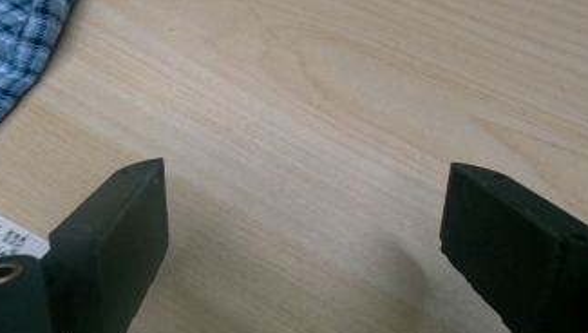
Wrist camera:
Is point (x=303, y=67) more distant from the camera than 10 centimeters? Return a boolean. True
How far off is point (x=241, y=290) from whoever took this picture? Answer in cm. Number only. 10.5
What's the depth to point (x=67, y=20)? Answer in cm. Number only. 14.2
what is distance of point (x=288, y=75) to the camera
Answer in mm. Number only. 142
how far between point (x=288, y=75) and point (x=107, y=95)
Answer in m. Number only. 0.063
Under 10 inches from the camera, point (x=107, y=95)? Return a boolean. True
